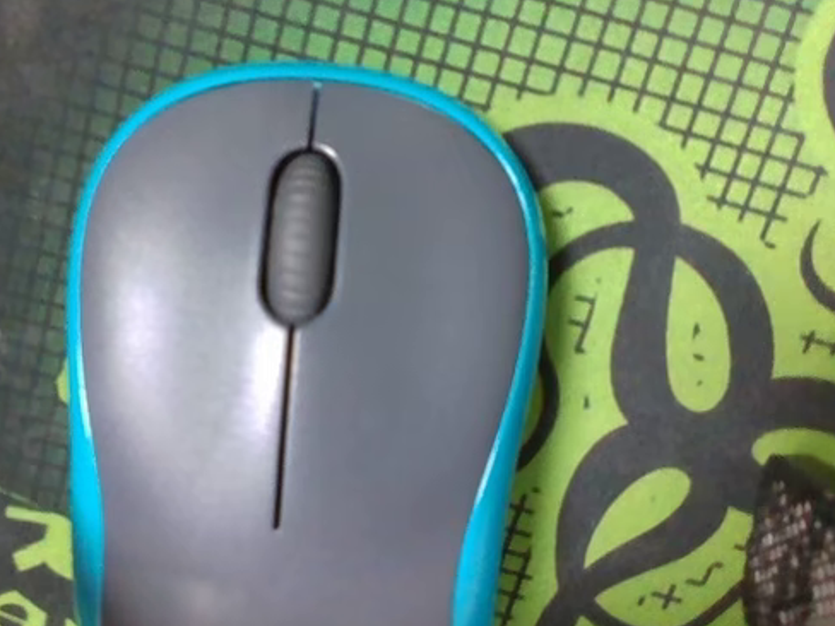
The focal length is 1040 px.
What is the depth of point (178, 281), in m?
0.114
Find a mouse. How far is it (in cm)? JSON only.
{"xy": [307, 262], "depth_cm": 11.3}
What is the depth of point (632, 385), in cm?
14.4
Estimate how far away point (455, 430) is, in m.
0.114
